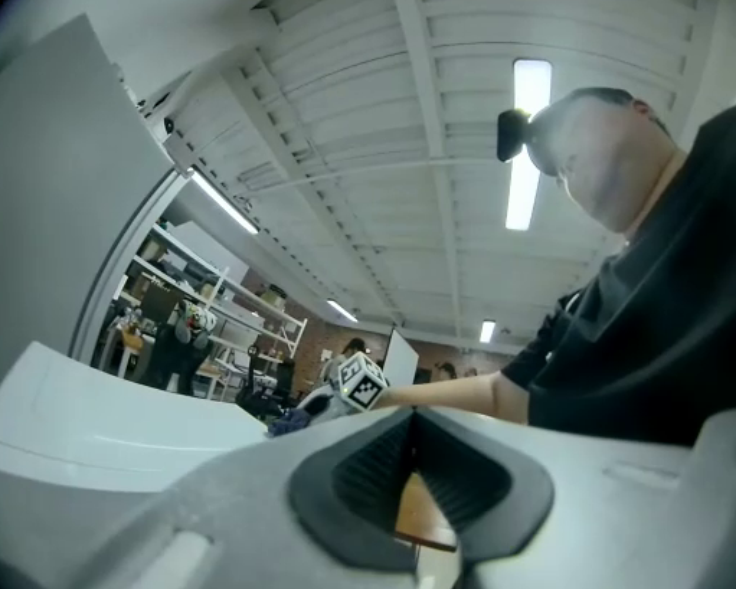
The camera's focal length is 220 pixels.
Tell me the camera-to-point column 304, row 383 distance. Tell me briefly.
I'd say 4.64 m.

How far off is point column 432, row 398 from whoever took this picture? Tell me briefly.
The camera is 0.41 m from point column 432, row 398.

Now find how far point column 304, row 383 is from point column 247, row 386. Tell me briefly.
roughly 2.34 m

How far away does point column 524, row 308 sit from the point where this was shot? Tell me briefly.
3.12 m.

